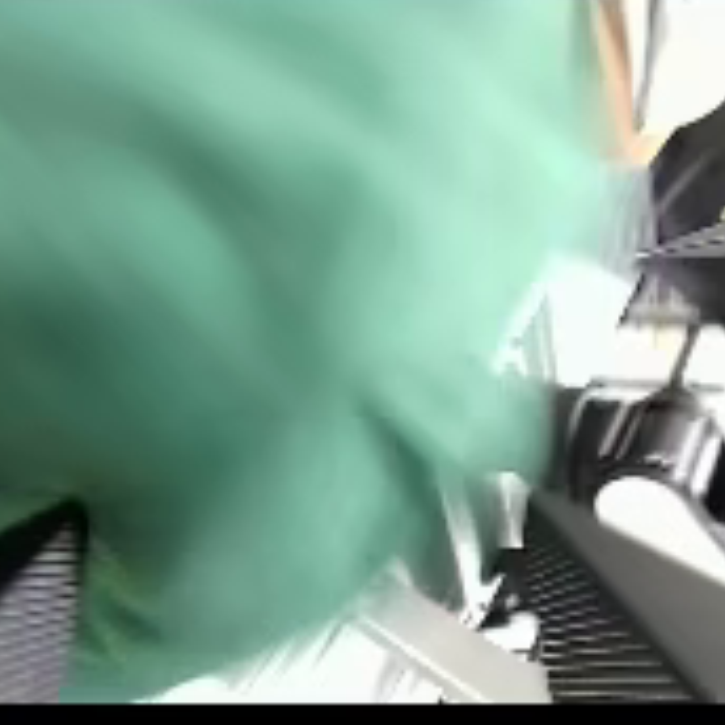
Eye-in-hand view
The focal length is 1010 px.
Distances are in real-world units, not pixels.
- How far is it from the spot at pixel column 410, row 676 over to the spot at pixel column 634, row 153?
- 434 millimeters
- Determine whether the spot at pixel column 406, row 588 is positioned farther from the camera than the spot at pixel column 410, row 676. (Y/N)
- N
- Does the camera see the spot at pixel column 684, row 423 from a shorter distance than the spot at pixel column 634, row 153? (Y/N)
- Y
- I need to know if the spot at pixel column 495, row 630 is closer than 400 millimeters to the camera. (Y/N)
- N
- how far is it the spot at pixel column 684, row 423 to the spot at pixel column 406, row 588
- 202 millimeters
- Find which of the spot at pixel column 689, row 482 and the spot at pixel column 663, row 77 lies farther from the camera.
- the spot at pixel column 663, row 77
